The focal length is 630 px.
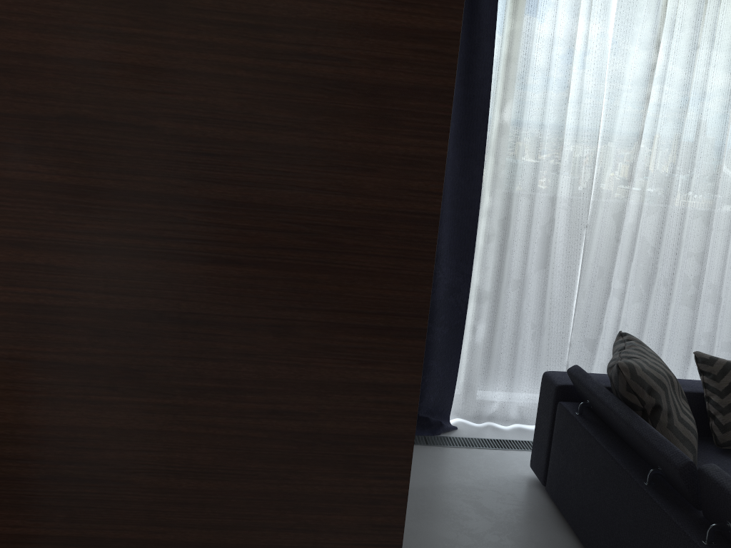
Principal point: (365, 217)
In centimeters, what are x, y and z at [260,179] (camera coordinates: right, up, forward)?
(-24, 9, 143)

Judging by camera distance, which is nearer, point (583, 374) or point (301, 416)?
point (301, 416)

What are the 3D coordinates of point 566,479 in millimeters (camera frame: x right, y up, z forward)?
(808, -1054, 2534)

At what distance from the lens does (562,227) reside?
3.31m

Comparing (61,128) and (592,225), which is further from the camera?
(592,225)

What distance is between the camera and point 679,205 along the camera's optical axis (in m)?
3.34

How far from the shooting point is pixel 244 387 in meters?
1.49

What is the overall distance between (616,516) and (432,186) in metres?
1.46

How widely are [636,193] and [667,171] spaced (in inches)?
7.5

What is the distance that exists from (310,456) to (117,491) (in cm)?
46

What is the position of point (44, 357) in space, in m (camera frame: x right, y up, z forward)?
(-0.73, -0.32, 1.44)

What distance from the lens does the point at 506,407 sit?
3370mm

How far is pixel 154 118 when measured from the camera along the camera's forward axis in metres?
1.39

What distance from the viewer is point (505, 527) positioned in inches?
97.4

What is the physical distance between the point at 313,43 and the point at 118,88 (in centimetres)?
44

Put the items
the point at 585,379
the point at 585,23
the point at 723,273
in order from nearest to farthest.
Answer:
the point at 585,379 → the point at 585,23 → the point at 723,273

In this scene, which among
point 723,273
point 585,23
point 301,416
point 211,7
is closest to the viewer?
point 211,7

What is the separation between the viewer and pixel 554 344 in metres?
3.38

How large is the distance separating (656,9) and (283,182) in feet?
8.40

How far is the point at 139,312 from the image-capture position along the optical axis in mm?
1446

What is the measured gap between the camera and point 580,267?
131 inches

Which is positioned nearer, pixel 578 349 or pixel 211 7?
pixel 211 7

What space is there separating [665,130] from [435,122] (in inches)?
92.2
